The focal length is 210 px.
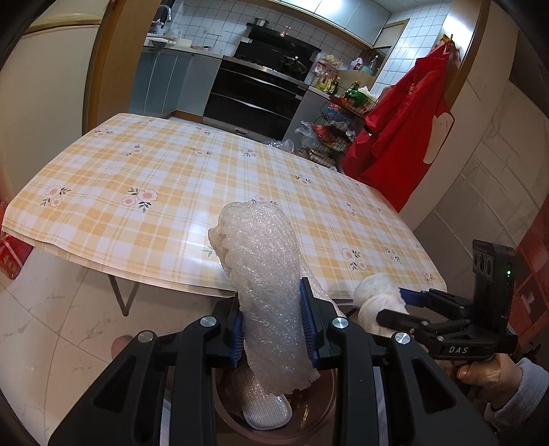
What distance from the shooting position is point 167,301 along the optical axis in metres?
0.669

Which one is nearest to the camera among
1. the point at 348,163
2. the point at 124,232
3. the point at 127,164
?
the point at 124,232

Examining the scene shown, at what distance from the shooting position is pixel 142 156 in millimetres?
400

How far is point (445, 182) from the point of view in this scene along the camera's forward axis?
2.890 feet

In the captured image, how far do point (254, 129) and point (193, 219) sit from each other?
6.663ft

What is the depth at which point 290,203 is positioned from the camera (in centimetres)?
49.4

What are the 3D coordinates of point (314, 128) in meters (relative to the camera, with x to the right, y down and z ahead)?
(0.350, -0.843, 1.626)

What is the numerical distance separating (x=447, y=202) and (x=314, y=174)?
0.895m

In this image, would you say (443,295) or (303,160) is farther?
(303,160)

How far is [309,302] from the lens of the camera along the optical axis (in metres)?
0.095

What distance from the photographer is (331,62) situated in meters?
1.872

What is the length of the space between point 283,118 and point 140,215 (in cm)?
206.1

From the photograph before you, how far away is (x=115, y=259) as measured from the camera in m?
0.224

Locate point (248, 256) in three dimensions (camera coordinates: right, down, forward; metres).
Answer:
(-0.012, 0.013, 0.098)

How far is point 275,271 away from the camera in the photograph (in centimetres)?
10.3

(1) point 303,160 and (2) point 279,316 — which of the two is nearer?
(2) point 279,316

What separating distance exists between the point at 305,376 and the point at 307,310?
4.3cm

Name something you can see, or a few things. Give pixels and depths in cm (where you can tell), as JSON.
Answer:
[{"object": "yellow checked floral cloth", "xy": [192, 192], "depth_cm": 38.1}, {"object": "folding table leg", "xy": [122, 295]}, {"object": "oven", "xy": [254, 100], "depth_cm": 184.7}, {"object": "red garment", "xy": [405, 130], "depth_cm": 71.9}]
